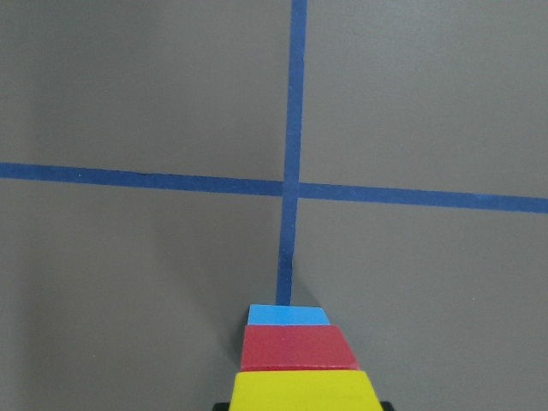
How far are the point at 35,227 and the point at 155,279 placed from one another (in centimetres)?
8.6

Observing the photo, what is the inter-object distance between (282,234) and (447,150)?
122 mm

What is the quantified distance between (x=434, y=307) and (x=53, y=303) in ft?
0.835

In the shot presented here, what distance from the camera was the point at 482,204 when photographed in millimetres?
264

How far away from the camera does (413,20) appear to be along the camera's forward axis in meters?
0.257

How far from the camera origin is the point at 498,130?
0.262 meters

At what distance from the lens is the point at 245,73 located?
0.846ft

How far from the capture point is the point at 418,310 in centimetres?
26.7

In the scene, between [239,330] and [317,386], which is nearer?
[317,386]

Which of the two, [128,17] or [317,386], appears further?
[128,17]

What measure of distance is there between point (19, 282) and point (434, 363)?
11.15 inches

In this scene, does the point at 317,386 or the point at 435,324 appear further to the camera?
the point at 435,324

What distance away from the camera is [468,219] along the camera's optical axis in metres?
0.264

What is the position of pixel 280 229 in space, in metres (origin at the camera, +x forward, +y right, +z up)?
(0.263, 0.004, -0.014)

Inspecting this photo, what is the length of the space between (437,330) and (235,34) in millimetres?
237

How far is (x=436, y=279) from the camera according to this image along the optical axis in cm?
26.6

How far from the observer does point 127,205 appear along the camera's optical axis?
0.261m

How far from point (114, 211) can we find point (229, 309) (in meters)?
0.100

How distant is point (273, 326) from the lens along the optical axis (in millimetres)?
211

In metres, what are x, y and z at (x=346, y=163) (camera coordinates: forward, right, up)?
(0.262, 0.048, 0.029)

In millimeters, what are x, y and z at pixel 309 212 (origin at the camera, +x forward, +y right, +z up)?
(263, 23, -4)
